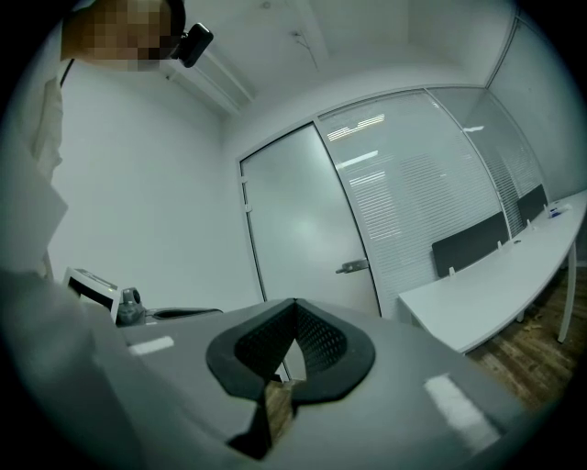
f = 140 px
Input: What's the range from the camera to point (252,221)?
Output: It's roughly 1167 millimeters from the lens.
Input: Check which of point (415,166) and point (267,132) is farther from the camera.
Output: Point (267,132) is farther.
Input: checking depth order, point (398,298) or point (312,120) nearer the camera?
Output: I'd say point (398,298).
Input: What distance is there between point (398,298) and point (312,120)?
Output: I get 1547 millimeters.
